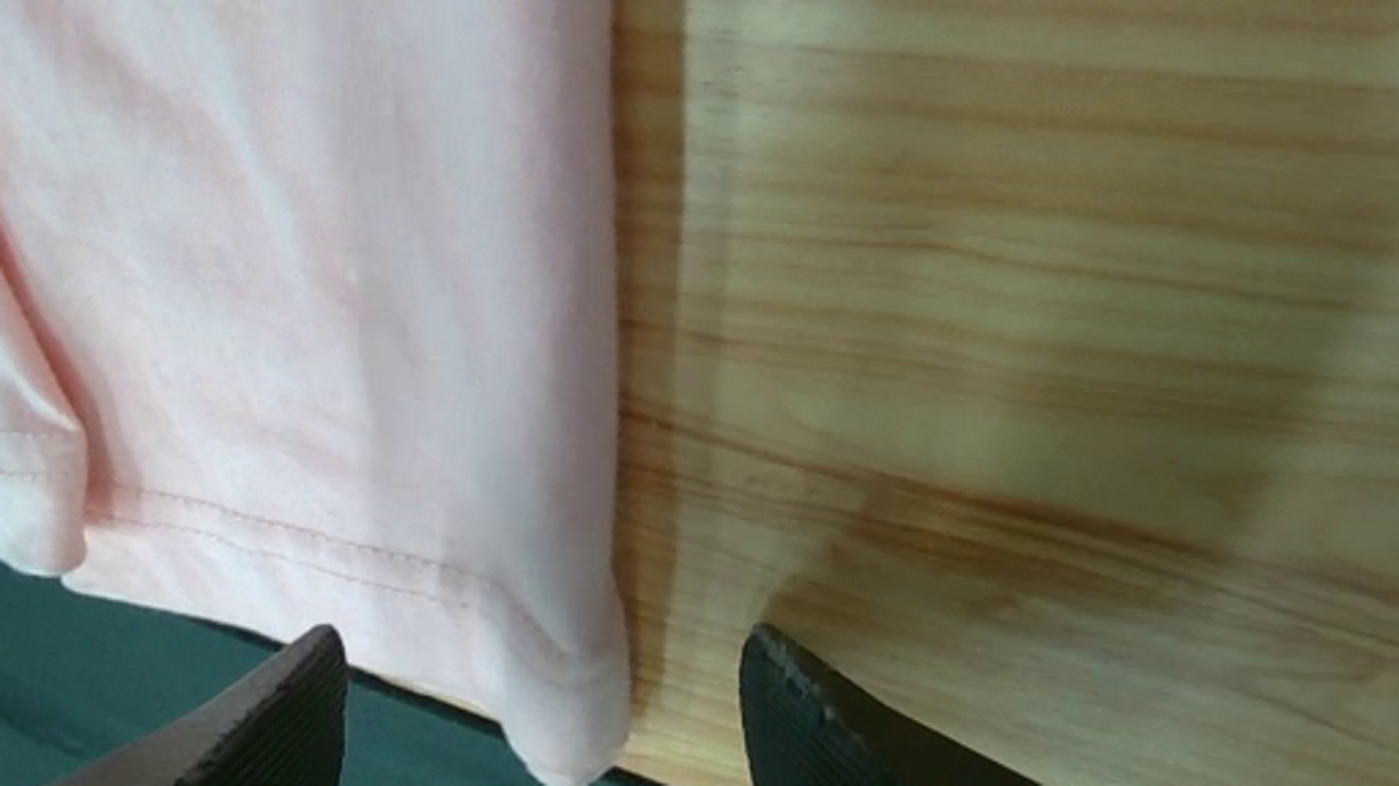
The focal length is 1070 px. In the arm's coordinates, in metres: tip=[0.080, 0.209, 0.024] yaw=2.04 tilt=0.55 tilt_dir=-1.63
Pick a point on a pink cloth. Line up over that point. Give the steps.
Pink cloth: pixel (157, 206)
Spot straight below the gripper: (579, 620)
Error right in the image ≈ -0.074 m
Error up in the image ≈ 0.050 m
Image right, in the arm's axes = (cos(yaw), sin(yaw)) = (cos(2.04), sin(2.04)) = (-0.452, 0.892)
Image up, in the arm's axes = (-sin(yaw), cos(yaw)) = (-0.892, -0.452)
Move = error right · image right + error up · image up = -0.074 · (-0.452, 0.892) + 0.050 · (-0.892, -0.452) = (-0.011, -0.089) m
Goal = tip + move = (0.080, 0.209) + (-0.011, -0.089) = (0.069, 0.120) m
Length of the move = √((-0.011)² + (-0.089)²) = 0.090 m
Already lined up (within 0.02 m)? 0.090 ≥ 0.02, so no
